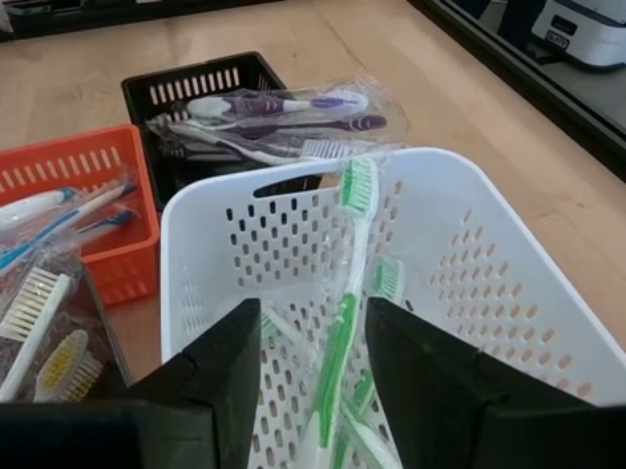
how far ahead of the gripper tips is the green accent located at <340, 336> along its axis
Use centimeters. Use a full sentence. Projected onto the approach axis, the distance from the fingertips to the green accent located at <340, 336> comes to 5.4 cm.
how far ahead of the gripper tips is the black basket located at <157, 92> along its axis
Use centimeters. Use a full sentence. Projected onto the approach axis, the distance from the fingertips to the black basket located at <157, 92> comes to 26.3 cm.
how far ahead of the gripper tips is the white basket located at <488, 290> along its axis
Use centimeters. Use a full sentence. Projected onto the approach axis, the distance from the fingertips to the white basket located at <488, 290> comes to 8.2 cm.
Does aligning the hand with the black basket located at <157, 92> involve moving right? nope
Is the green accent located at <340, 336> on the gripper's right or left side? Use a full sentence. The green accent located at <340, 336> lies to the gripper's right.
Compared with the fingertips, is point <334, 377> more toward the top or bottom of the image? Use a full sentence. Point <334, 377> is nearer the bottom of the image than the fingertips.
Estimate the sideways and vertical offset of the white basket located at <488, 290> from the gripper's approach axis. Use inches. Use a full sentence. To center the white basket located at <488, 290> on the tool axis, the gripper moves 3.6 in to the right and 1.4 in down.
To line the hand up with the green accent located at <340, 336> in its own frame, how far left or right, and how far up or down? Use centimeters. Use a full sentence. To line the gripper up with the green accent located at <340, 336> in its own frame, it should move 1.8 cm to the right and 4.2 cm down.
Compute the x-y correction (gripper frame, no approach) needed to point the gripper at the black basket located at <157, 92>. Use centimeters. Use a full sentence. Aligning the claw with the black basket located at <157, 92> in the gripper's frame takes 10.0 cm to the left and 4.7 cm up.
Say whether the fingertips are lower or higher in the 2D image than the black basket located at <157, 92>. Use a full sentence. In the 2D image, the fingertips appear lower than the black basket located at <157, 92>.
